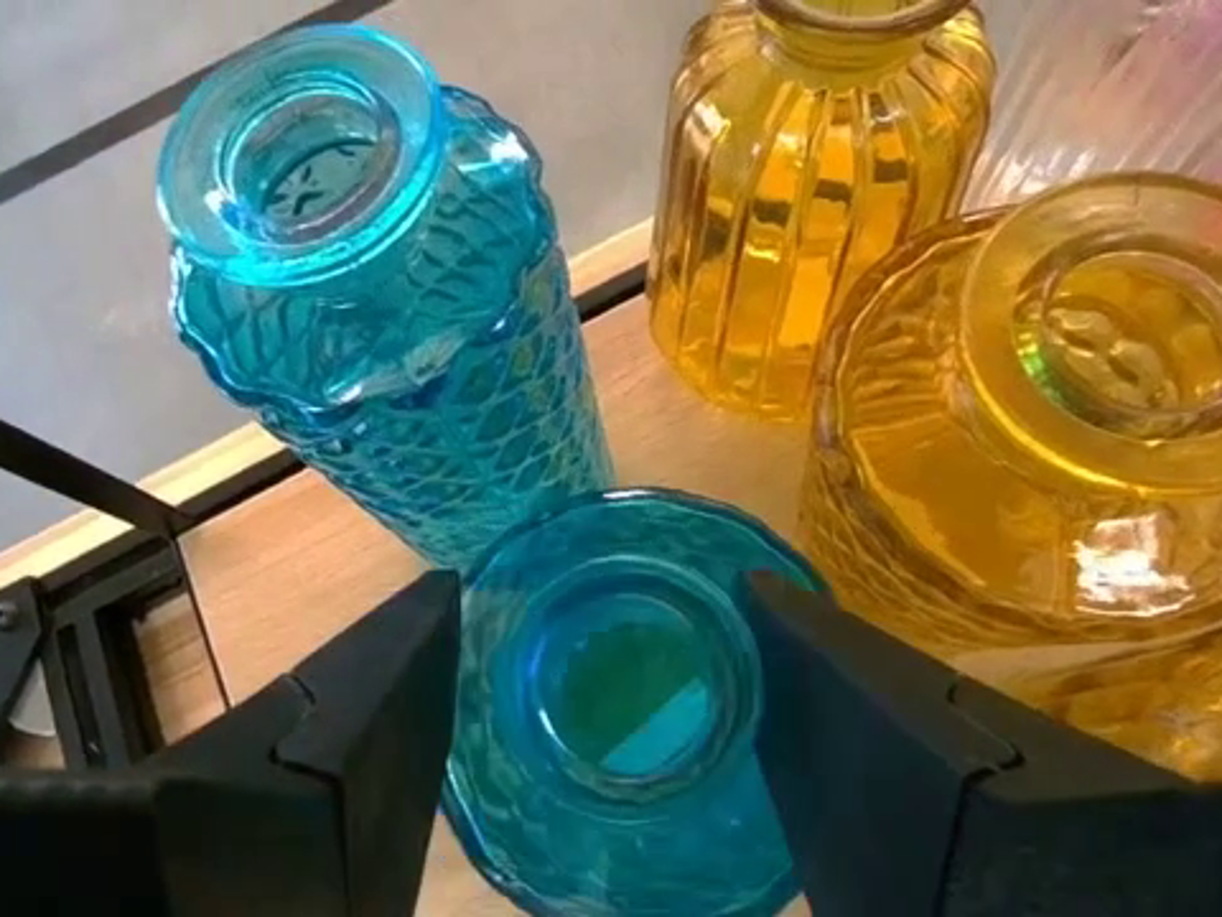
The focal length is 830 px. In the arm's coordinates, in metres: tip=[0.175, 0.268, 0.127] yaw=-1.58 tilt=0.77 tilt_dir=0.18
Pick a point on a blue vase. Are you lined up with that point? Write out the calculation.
Blue vase: at (378, 314)
Spot straight below the gripper: (608, 609)
Gap right in the image: about -0.023 m
Gap up in the image: about 0.030 m
Image right, in the arm's axes = (cos(yaw), sin(yaw)) = (cos(-1.58), sin(-1.58)) = (-0.009, -1.000)
Image up, in the arm's axes = (-sin(yaw), cos(yaw)) = (1.000, -0.009)
Move = gap right * image right + gap up * image up = -0.023 * (-0.009, -1.000) + 0.030 * (1.000, -0.009) = (0.030, 0.023) m
Goal = tip + move = (0.175, 0.268) + (0.030, 0.023) = (0.205, 0.291) m
Distance to move = sqrt(0.030^2 + 0.023^2) = 0.038 m
Lined up (within 0.02 m)? 0.038 >= 0.02, so no
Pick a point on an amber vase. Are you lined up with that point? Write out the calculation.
Amber vase: at (828, 105)
Spot straight below the gripper: (608, 609)
Gap right in the image: about 0.038 m
Gap up in the image: about 0.076 m
Image right, in the arm's axes = (cos(yaw), sin(yaw)) = (cos(-1.58), sin(-1.58)) = (-0.009, -1.000)
Image up, in the arm's axes = (-sin(yaw), cos(yaw)) = (1.000, -0.009)
Move = gap right * image right + gap up * image up = 0.038 * (-0.009, -1.000) + 0.076 * (1.000, -0.009) = (0.076, -0.039) m
Goal = tip + move = (0.175, 0.268) + (0.076, -0.039) = (0.251, 0.229) m
Distance to move = sqrt(0.076^2 + (-0.039)^2) = 0.085 m
Lined up (within 0.02 m)? 0.085 >= 0.02, so no
